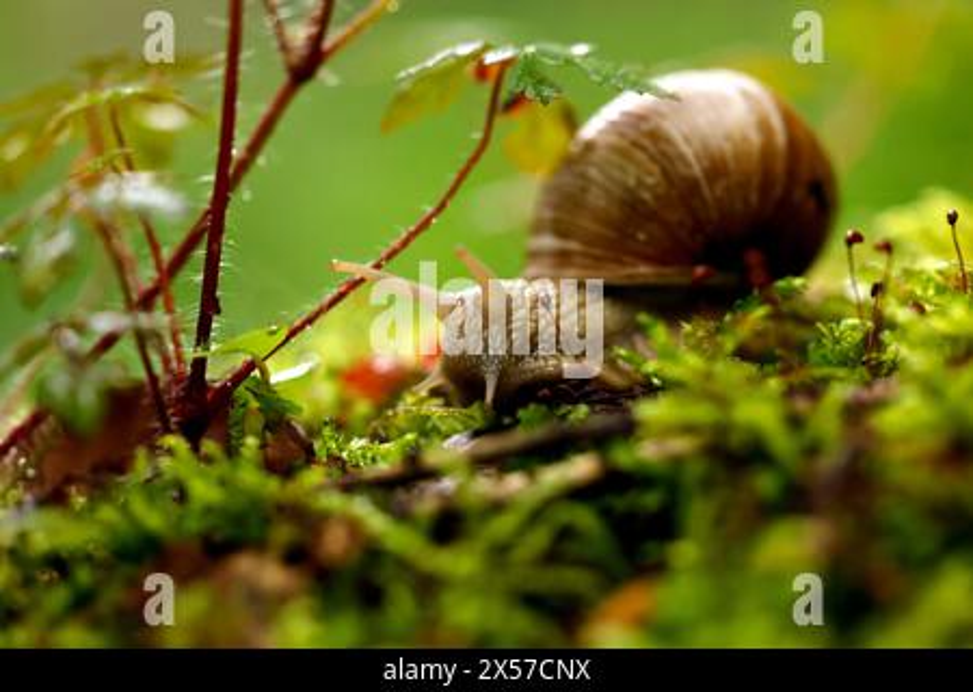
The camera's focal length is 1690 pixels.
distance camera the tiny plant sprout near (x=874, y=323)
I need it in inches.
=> 7.7 inches
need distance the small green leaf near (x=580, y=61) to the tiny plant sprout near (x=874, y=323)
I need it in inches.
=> 1.8 inches
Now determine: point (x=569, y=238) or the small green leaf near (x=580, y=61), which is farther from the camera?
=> Point (x=569, y=238)
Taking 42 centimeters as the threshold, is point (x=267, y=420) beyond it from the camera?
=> No
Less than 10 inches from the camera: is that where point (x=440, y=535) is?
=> Yes
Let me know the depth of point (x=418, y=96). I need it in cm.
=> 22.1 centimeters
